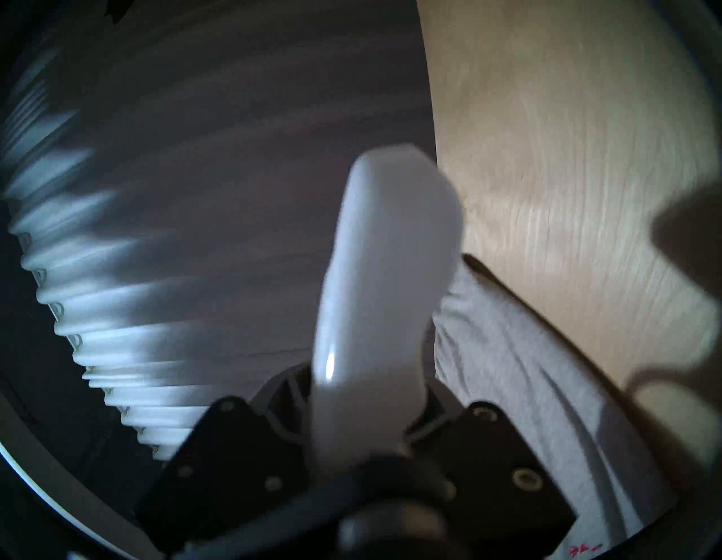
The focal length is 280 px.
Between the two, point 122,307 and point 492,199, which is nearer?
point 492,199

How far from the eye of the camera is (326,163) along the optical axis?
0.975 meters

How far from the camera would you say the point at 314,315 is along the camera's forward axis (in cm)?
125.9

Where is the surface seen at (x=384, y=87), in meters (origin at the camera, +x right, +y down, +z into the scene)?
(0.092, -0.638, 0.863)

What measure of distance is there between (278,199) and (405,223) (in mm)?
1048

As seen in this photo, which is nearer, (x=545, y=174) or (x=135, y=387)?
(x=545, y=174)

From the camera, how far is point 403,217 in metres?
0.072

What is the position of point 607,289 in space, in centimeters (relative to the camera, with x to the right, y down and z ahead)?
(14.3, 0.7, 13.6)

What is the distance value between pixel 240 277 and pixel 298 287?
25.9cm

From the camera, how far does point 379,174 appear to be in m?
0.072

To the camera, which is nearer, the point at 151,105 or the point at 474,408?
the point at 474,408

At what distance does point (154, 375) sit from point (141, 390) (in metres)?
0.227

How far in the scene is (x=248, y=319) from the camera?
1272mm

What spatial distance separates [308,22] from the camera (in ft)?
2.494

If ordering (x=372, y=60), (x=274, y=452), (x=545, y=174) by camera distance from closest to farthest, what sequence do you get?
(x=274, y=452), (x=545, y=174), (x=372, y=60)

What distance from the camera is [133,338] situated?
1336 millimetres

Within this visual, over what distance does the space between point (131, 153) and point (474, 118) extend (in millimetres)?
1263

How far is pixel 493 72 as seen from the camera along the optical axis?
7.97 inches

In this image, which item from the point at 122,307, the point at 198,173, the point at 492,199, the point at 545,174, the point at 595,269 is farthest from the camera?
the point at 122,307

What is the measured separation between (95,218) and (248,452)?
5.148 feet

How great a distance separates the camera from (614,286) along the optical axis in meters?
0.130

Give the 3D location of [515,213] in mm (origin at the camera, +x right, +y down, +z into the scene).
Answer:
(136, -55, 226)

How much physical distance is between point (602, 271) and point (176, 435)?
7.814ft
